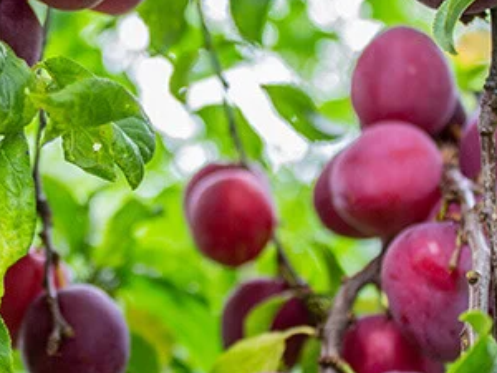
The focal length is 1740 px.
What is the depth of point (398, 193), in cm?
62.7
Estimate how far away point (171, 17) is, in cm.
71.3
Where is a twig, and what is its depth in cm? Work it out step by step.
Location: (47, 242)
Edges: (38, 111), (58, 350)
Span in the image = √((58 − 38)² + (350 − 111)²) = 240 px
Physical span ≈ 8.3 cm
Distance from the camera = focal length × physical span / span in the image = 1740 × 8.3 / 240 = 60.2 cm
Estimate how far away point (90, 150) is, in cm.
47.6
